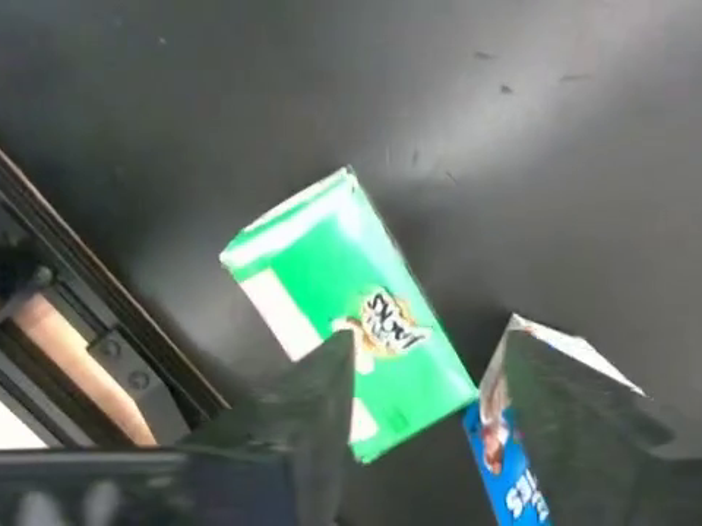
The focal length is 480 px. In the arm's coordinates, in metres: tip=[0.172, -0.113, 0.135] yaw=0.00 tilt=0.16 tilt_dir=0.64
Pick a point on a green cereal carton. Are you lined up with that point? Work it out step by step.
Green cereal carton: pixel (315, 262)
Going straight down, the gripper lands at: (412, 310)
Error right in the picture ≈ -0.027 m
Error up in the picture ≈ 0.015 m
Picture right, in the arm's axes = (cos(yaw), sin(yaw)) = (cos(0.00), sin(0.00)) = (1.000, 0.000)
Picture up, in the arm's axes = (-sin(yaw), cos(yaw)) = (0.000, 1.000)
Move = error right × picture right + error up × picture up = -0.027 × (1.000, 0.000) + 0.015 × (0.000, 1.000) = (-0.027, 0.015) m
New position = tip + move = (0.172, -0.113) + (-0.027, 0.015) = (0.145, -0.098) m
Length of the move = √((-0.027)² + 0.015²) = 0.031 m
Lined up (within 0.02 m)? 0.031 ≥ 0.02, so no
